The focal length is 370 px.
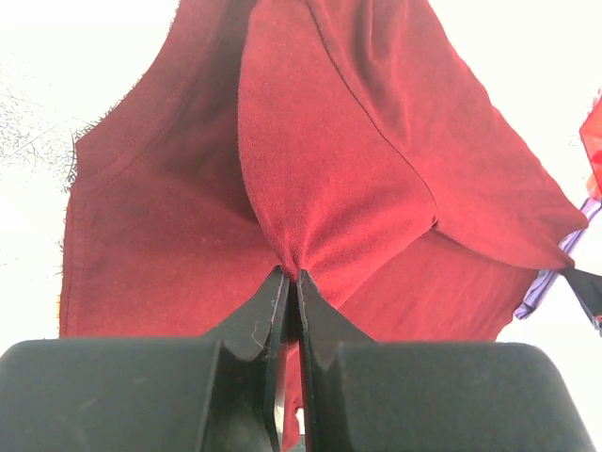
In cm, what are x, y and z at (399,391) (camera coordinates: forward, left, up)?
(3.1, -0.9, -1.4)

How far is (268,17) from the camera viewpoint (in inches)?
7.77

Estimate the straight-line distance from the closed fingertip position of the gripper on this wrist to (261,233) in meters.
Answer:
0.115

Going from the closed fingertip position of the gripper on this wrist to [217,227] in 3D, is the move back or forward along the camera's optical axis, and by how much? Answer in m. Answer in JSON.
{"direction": "forward", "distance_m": 0.094}

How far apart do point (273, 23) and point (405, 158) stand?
14.4 cm

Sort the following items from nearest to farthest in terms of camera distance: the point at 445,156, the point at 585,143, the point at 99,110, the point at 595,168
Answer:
the point at 99,110
the point at 445,156
the point at 585,143
the point at 595,168

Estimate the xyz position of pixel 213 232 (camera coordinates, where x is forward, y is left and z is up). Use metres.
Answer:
(0.243, 0.052, -0.002)

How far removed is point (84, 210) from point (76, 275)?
0.040m

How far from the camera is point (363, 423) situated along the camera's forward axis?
0.030 meters

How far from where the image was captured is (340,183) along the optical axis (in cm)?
24.7

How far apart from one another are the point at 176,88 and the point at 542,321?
25.72 inches

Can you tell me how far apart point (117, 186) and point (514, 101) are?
1.197 feet

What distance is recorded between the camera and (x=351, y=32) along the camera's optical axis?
0.747ft

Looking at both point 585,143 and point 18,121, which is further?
point 585,143

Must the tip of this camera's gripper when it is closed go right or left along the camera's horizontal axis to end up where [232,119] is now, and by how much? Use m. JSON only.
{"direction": "left", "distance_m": 0.035}

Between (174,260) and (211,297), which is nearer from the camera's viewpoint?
(174,260)

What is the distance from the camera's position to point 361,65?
0.783 feet

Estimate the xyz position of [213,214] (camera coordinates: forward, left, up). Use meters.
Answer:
(0.238, 0.051, 0.010)

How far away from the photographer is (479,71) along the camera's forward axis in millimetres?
313

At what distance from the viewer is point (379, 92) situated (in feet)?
0.827

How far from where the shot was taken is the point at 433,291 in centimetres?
42.1

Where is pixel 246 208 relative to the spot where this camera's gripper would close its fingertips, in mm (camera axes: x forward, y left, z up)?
(98, 30, 32)

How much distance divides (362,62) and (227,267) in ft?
0.540

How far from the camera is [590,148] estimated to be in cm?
47.1

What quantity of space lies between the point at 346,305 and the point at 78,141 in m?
0.255

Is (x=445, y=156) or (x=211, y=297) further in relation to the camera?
(x=445, y=156)

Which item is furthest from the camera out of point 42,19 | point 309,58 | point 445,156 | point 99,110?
point 445,156
